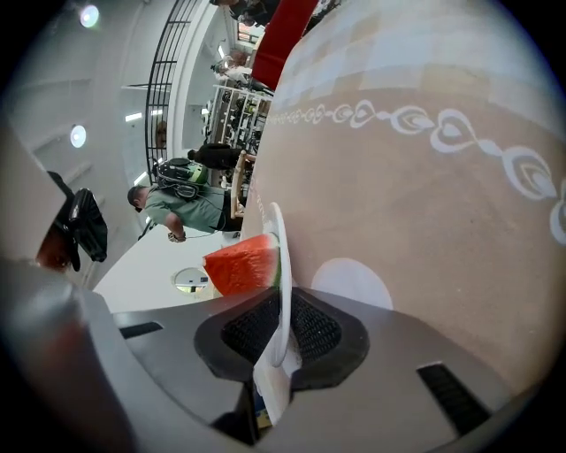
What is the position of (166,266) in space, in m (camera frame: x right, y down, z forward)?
(-2.125, 0.774, 1.922)

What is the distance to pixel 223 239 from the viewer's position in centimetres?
243.4

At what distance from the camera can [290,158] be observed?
0.472 feet

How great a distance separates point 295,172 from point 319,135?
4.3cm

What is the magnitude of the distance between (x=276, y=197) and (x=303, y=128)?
0.090 m

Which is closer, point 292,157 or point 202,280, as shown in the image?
point 292,157

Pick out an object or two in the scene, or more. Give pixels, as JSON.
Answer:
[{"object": "watermelon", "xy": [242, 263]}]

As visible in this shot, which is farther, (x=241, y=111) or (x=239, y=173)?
(x=241, y=111)

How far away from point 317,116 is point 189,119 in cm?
508.5

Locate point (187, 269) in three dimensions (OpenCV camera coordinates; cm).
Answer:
(-173.7, 81.2, 203.8)

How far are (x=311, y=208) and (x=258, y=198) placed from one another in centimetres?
17.5

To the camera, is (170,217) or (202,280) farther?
(202,280)

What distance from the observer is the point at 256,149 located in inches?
88.78

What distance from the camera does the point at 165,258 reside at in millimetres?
2018

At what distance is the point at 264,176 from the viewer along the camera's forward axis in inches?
9.21

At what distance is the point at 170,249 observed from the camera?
2.194 meters

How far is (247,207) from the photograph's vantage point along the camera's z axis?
379mm

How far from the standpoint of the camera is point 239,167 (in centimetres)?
68.2
